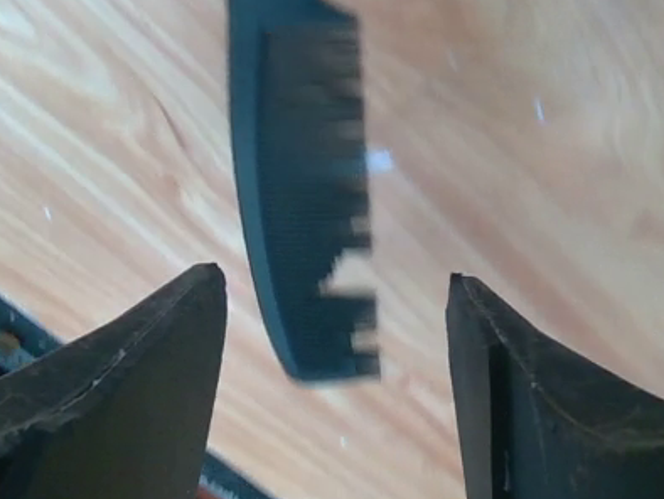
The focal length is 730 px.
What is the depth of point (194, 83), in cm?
18.7
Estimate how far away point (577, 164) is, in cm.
18.6
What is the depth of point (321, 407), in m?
0.23
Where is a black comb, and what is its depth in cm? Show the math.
Position in the image: (297, 86)
Opposite edges: (229, 91), (361, 82)
Apparent size = sqrt((361 - 229)^2 + (91 - 82)^2) = 132 px
Physical size: about 3.4 cm
Depth = focal length * physical size / apparent size = 730 * 3.4 / 132 = 18.8 cm
